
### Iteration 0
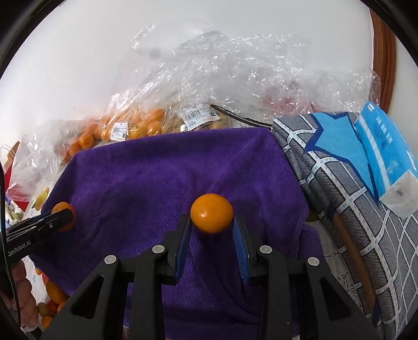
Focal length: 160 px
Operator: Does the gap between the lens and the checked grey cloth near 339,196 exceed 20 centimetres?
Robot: No
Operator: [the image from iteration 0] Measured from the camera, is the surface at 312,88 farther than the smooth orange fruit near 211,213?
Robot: Yes

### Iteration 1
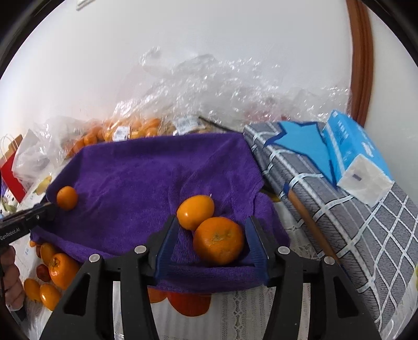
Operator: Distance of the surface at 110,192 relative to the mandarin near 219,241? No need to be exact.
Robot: Around 18 centimetres.
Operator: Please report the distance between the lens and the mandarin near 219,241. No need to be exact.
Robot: Close to 12 centimetres.

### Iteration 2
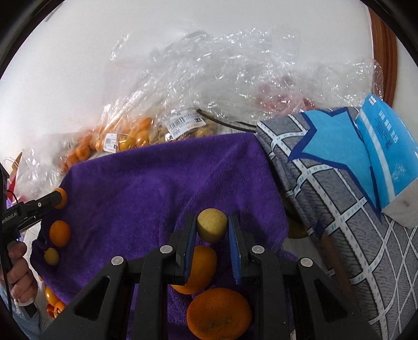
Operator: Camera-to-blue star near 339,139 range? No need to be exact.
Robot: Estimated at 13 centimetres.
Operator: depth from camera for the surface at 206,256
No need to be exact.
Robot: 10 centimetres from the camera.
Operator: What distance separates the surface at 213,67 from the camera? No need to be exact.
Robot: It's 23 centimetres away.

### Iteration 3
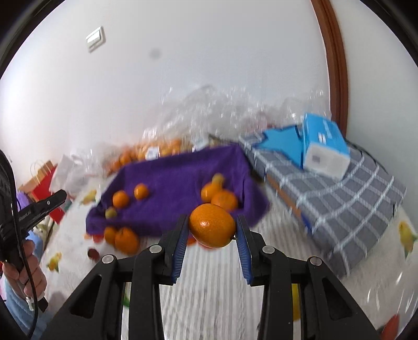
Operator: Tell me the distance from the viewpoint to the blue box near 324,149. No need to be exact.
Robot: Its depth is about 22 centimetres.
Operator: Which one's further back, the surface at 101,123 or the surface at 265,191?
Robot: The surface at 101,123 is further away.
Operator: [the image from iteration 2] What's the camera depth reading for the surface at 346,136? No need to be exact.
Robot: Approximately 13 centimetres.

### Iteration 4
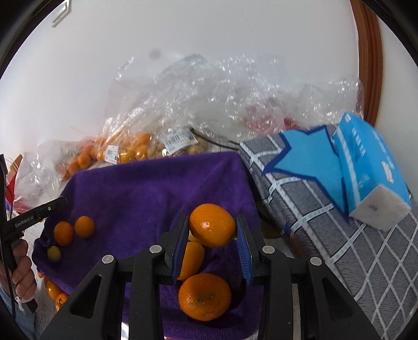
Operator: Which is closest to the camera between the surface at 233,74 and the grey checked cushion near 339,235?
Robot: The grey checked cushion near 339,235, by the look of it.
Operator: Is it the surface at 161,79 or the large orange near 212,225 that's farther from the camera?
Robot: The surface at 161,79 is the more distant one.
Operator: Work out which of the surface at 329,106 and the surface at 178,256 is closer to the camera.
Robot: The surface at 178,256 is closer.
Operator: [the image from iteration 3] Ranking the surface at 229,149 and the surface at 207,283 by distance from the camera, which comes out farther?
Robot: That would be the surface at 229,149.
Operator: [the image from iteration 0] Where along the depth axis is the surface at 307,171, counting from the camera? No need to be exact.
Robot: Maybe 13 centimetres.
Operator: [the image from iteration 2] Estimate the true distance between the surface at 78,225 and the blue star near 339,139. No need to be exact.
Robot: That's roughly 35 centimetres.
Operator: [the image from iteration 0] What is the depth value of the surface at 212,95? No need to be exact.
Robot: About 24 centimetres from the camera.
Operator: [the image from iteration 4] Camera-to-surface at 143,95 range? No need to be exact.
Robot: Roughly 30 centimetres from the viewpoint.
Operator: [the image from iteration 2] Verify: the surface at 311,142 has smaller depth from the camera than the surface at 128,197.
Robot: Yes
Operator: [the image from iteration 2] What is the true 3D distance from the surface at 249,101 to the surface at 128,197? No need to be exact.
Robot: 22 centimetres
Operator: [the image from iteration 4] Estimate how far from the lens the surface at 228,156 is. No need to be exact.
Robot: About 20 centimetres.
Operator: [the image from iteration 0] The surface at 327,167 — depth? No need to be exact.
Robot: Approximately 11 centimetres.
